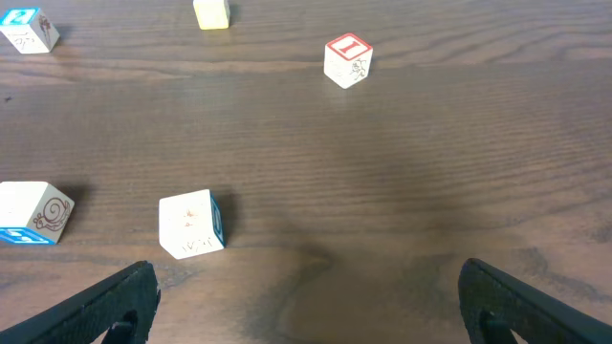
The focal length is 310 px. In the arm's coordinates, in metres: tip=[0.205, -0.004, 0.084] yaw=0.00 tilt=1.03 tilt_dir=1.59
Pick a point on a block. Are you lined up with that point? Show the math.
Block: pixel (36, 206)
Spot straight below the gripper: (306, 328)
Gap right in the picture ≈ -0.160 m
Gap up in the picture ≈ 0.059 m
Picture right, in the arm's axes = (cos(yaw), sin(yaw)) = (cos(0.00), sin(0.00)) = (1.000, 0.000)
Picture up, in the arm's axes = (-sin(yaw), cos(yaw)) = (0.000, 1.000)
Move = gap right × picture right + gap up × picture up = -0.160 × (1.000, 0.000) + 0.059 × (0.000, 1.000) = (-0.160, 0.059) m
New position = tip + move = (0.205, -0.004) + (-0.160, 0.059) = (0.045, 0.055) m
Length of the move = √((-0.160)² + 0.059²) = 0.171 m
Lined up (within 0.02 m)? 0.171 ≥ 0.02, so no
